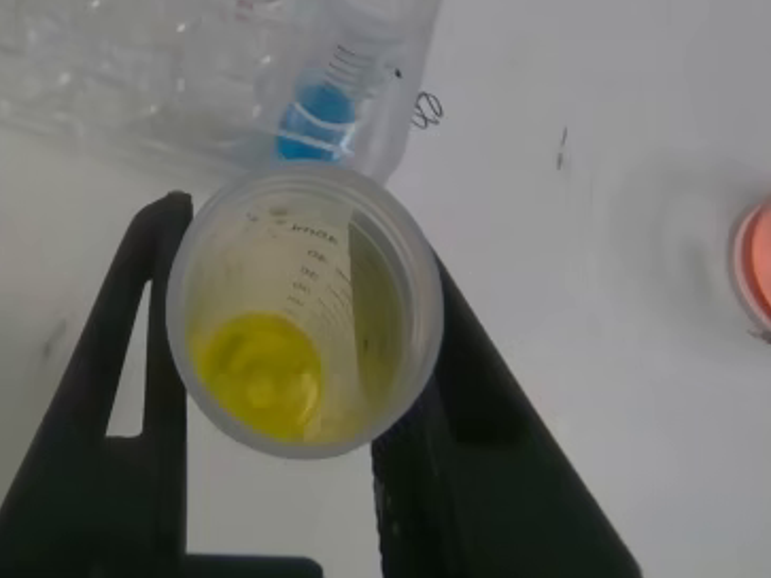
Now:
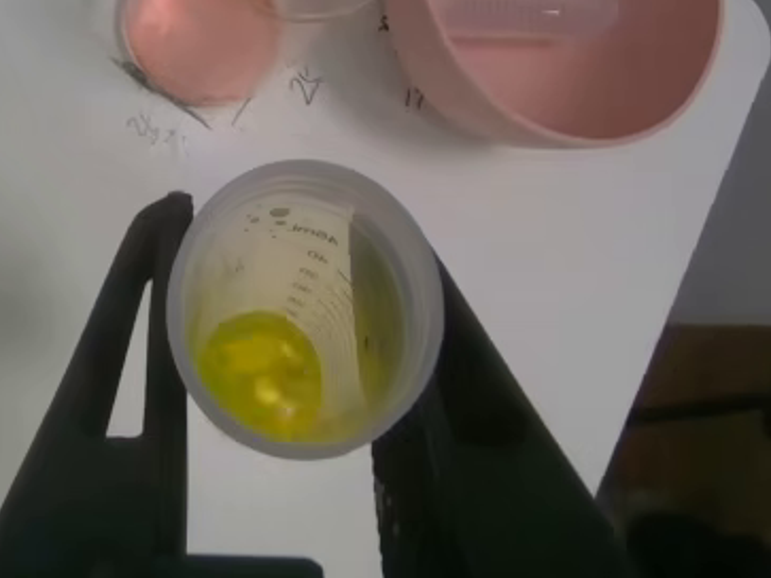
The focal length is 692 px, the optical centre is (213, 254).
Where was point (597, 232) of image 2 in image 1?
out of view
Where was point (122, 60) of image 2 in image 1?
[755, 331]
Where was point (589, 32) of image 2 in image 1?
out of view
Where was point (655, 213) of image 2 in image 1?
out of view
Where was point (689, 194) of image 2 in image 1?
out of view
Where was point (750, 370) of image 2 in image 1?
out of view
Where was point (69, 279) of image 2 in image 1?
out of view
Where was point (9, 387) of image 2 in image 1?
out of view
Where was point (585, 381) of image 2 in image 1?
out of view
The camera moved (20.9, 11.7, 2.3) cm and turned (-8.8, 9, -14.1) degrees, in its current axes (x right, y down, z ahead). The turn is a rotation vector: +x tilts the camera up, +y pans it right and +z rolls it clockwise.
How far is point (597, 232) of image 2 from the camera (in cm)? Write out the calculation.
In image 1: out of view, so can't triangulate
Depth ≈ 35.7 cm
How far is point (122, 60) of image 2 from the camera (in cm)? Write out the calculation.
In image 1: (755, 331)
Lens distortion: small
Corrected for the turn = (755, 331) rotated by (8.8, -9, 14.1) degrees = (573, 326)
Disparity in x = 573 - 122 = 451 px
Pixels from centre = 573 - 213 = 360 px
Depth = (focal length * move right - pixels from centre * move ahead) / disparity = (692 * 20.9 - 360 * 2.3) / 451 = (14462.8 - 828) / 451 = 13634.8 / 451 = 30.2 cm
